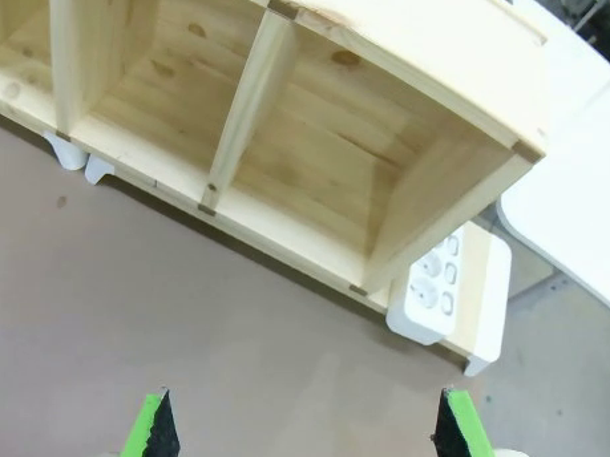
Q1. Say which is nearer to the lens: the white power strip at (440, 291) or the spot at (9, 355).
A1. That's the spot at (9, 355).

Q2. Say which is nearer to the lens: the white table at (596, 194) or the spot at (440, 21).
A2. That's the spot at (440, 21).

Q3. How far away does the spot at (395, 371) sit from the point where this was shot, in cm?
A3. I'd say 56.7 centimeters.

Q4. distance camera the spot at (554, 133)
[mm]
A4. Approximately 1021 millimeters.

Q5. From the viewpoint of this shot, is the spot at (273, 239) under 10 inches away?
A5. No

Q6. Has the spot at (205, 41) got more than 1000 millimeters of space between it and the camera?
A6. No

